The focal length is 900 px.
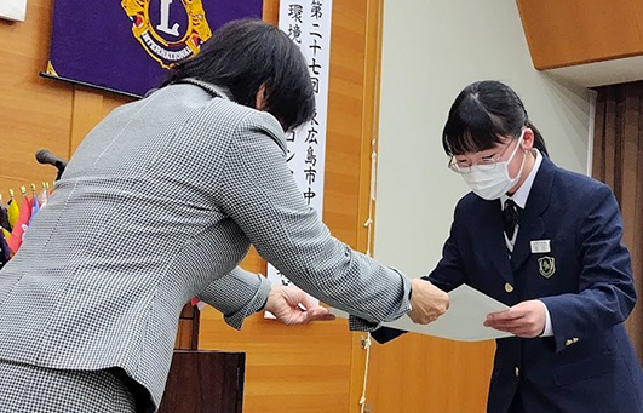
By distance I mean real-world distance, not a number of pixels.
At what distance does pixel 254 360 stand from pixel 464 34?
106 inches

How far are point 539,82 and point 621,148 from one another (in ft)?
2.59

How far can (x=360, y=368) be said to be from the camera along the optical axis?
5.12 metres

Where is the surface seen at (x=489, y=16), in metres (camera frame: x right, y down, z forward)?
(1.16, -1.30, 6.19)

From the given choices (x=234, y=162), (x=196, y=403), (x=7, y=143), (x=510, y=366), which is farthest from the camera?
(x=7, y=143)

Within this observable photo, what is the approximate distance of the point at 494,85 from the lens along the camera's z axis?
68.9 inches

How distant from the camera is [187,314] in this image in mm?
2698

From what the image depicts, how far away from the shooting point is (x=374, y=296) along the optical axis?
141 cm

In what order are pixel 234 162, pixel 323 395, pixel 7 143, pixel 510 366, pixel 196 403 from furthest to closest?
pixel 323 395 → pixel 7 143 → pixel 196 403 → pixel 510 366 → pixel 234 162

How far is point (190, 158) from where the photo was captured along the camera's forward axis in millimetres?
1221

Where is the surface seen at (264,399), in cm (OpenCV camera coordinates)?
(-29, 98, 458)

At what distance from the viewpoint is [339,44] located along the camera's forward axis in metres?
5.13

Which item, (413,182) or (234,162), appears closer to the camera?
(234,162)

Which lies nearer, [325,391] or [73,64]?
[73,64]

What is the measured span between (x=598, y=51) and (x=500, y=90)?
15.6 ft

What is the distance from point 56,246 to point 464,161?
91cm

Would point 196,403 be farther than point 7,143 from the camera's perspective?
No

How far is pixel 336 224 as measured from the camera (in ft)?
16.5

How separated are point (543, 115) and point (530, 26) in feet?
2.12

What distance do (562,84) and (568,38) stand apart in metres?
0.51

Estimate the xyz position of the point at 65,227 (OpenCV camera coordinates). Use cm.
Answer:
(-34, 3, 120)

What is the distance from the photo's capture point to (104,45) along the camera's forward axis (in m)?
4.01

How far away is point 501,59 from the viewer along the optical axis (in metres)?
6.24
